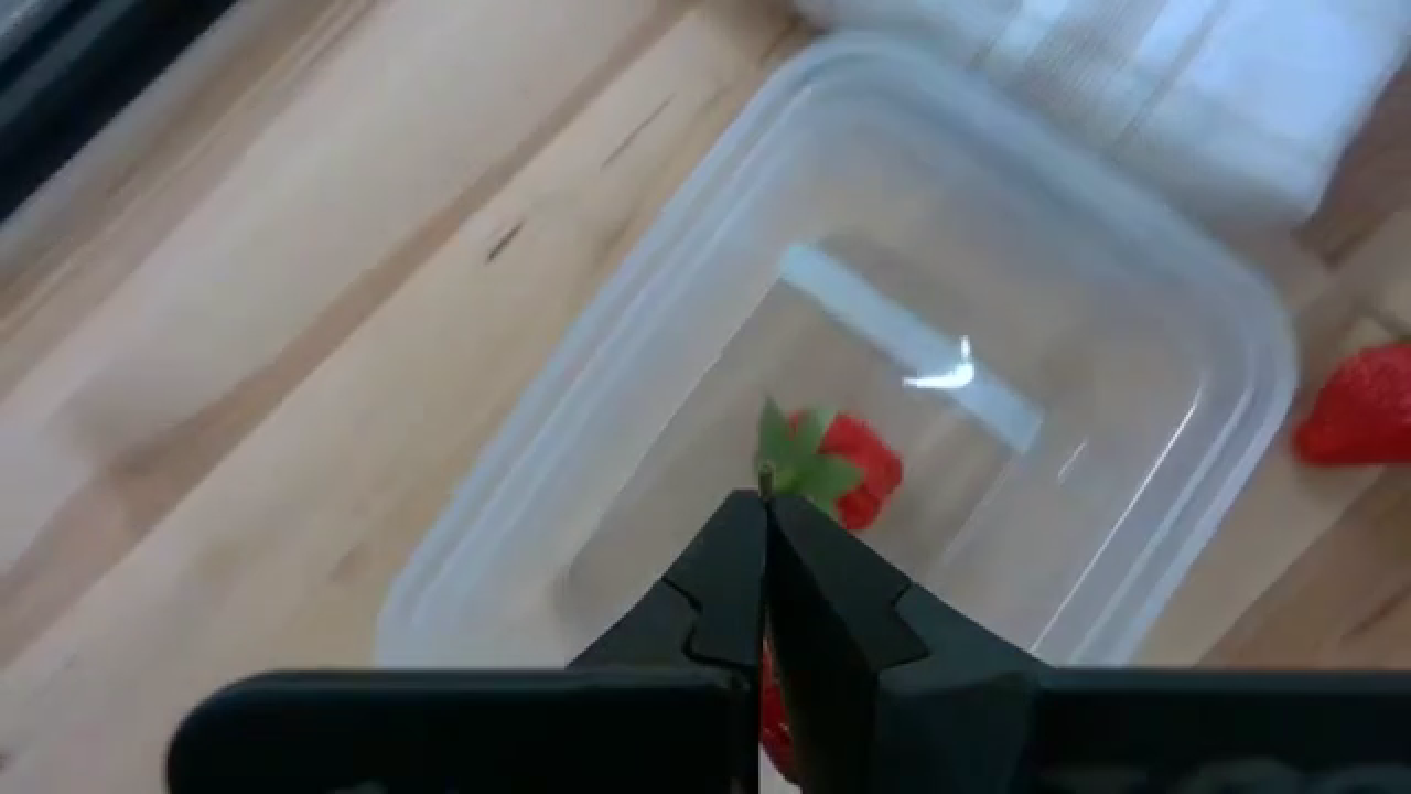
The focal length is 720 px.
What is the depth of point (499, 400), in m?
0.20
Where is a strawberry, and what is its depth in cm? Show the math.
Pixel: (1354, 431)
Edges: (1351, 358), (1351, 464)
Size in pixels = 464 − 358 = 106 px
Real size ≈ 2.6 cm
Depth = focal length × real size / size in pixels = 720 × 2.6 / 106 = 17.7 cm
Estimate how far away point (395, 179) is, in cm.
20.2
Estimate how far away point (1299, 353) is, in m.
0.19
